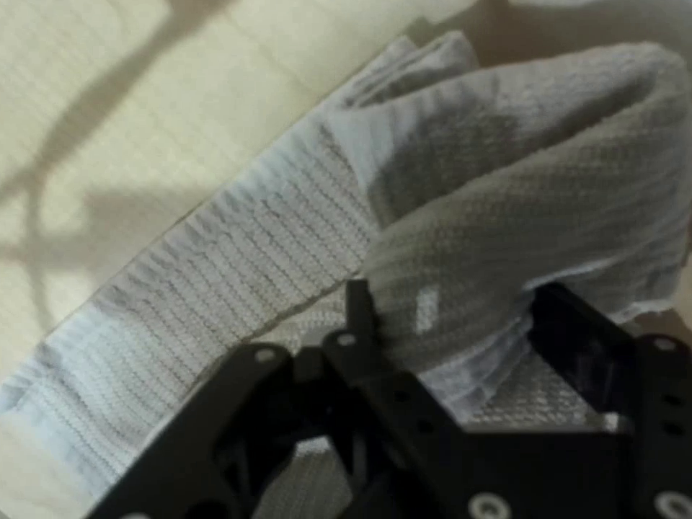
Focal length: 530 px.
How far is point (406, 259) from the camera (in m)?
0.142
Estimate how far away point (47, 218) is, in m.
0.188
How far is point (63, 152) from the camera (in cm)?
18.1
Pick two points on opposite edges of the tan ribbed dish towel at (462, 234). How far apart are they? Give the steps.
Actual size: about 19.0 cm
Edges: (104, 287), (689, 201)
Size in pixels = sqrt((689 - 104)^2 + (287 - 201)^2) = 591 px
